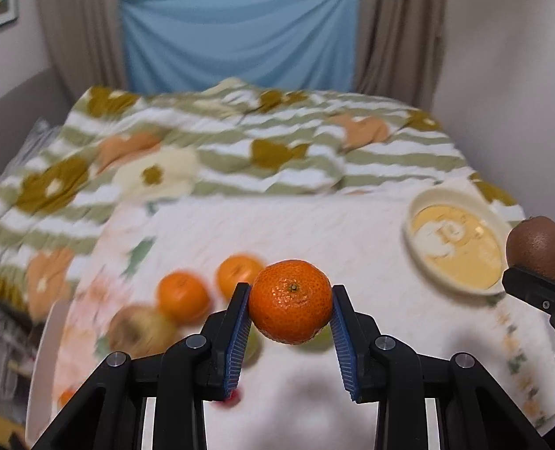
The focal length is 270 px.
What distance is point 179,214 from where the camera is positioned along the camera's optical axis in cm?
39.4

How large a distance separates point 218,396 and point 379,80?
154.1 centimetres

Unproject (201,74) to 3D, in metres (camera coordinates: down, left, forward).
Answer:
(-0.857, 0.445, 1.342)

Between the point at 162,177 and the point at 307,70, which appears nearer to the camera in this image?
the point at 162,177

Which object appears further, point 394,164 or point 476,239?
point 394,164

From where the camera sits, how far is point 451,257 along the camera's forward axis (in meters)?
0.316

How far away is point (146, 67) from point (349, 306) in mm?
1703

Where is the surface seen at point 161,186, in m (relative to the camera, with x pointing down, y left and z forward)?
(-0.108, 0.331, 0.719)

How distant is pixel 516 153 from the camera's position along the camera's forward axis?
0.663 meters

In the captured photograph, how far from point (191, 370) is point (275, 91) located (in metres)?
1.282

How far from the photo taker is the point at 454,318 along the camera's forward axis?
0.262 meters

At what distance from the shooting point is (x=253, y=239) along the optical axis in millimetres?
358

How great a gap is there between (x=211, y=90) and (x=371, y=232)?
1.129 m

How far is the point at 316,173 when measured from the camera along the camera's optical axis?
65.3 cm

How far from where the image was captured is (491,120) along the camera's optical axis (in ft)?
2.529

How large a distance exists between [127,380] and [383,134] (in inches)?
39.82

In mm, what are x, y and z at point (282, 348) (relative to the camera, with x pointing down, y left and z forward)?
(126, -4, 257)

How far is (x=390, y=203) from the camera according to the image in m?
0.403

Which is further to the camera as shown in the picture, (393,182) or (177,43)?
(177,43)

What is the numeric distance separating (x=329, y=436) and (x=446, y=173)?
0.842 m

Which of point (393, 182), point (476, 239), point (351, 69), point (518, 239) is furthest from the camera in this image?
point (351, 69)

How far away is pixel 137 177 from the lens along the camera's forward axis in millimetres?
714

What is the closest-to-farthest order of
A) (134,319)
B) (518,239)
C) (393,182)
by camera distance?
(518,239)
(134,319)
(393,182)
